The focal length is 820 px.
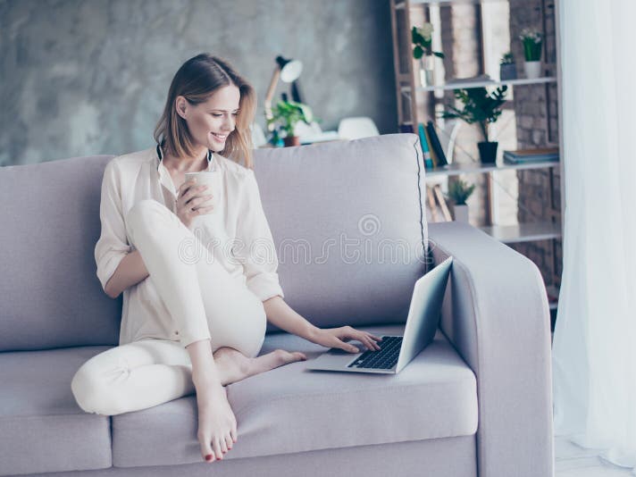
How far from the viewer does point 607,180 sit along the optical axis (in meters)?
2.51

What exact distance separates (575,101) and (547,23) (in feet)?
3.98

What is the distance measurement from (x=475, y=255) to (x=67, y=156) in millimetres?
4129

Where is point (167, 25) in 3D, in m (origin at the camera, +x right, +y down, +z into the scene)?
(-1.01, -1.44, 5.53)

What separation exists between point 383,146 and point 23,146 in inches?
155

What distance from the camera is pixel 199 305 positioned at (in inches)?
72.6

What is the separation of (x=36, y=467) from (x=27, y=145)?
426cm

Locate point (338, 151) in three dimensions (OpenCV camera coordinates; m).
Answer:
(0.06, -0.25, 2.37)

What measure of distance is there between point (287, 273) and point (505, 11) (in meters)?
3.28

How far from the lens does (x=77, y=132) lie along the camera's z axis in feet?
18.4

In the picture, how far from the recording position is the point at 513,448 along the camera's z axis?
1845mm

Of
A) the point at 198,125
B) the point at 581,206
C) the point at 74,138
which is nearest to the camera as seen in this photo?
the point at 198,125

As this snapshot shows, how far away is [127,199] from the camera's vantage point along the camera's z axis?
6.93 ft

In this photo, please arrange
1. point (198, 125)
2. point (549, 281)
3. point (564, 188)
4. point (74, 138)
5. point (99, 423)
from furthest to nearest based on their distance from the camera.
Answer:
point (74, 138) → point (549, 281) → point (564, 188) → point (198, 125) → point (99, 423)

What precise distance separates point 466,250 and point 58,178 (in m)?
1.13

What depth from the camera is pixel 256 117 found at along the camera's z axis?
5670 mm

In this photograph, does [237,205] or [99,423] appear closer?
[99,423]

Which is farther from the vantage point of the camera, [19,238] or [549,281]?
[549,281]

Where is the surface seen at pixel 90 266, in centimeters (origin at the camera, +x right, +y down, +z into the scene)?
(-61, 8, 221)

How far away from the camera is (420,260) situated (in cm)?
229

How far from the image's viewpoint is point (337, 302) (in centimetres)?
226

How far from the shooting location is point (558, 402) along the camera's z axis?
265cm

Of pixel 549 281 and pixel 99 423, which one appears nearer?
pixel 99 423
